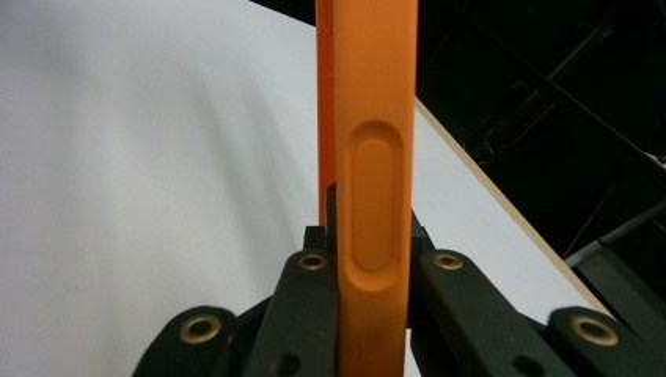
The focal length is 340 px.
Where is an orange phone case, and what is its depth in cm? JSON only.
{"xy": [376, 24], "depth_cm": 5.2}
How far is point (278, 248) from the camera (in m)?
0.20
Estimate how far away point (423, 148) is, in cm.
42.6
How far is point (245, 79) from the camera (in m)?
0.33
